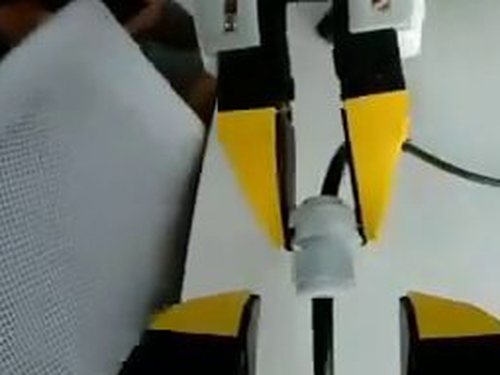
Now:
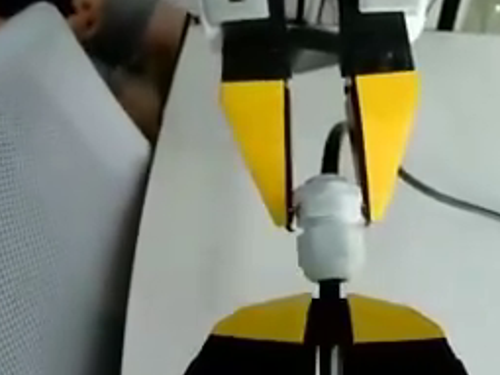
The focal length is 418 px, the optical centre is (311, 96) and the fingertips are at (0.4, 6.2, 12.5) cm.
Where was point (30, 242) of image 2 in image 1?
[86, 225]
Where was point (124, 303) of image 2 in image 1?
[179, 284]
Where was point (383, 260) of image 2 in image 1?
[426, 245]
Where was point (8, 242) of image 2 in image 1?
[64, 226]
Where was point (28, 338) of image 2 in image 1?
[86, 318]
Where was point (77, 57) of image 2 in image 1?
[127, 49]
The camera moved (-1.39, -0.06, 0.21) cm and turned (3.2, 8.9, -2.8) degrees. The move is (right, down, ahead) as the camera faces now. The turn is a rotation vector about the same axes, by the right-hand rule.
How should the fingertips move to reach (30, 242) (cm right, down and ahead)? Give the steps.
In image 1: (86, 225)
Lens distortion: too large to triangulate
Depth by eye ≈ 21.5 cm
Right of the camera ≈ -18.4 cm
Down from the camera ≈ 9.5 cm
Offset = (right, down, depth) - fingertips = (-18.4, 9.5, 21.5) - (0.4, 6.2, 12.5) = (-18.8, 3.3, 9.0) cm
Between the fingers? no
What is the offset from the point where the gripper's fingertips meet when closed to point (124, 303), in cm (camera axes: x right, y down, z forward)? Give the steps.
In image 1: (179, 284)
Lens distortion: too large to triangulate
Depth by eye ≈ 26.8 cm
Right of the camera ≈ -14.3 cm
Down from the camera ≈ 15.8 cm
Offset = (right, down, depth) - fingertips = (-14.3, 15.8, 26.8) - (0.4, 6.2, 12.5) = (-14.7, 9.6, 14.3) cm
Between the fingers? no
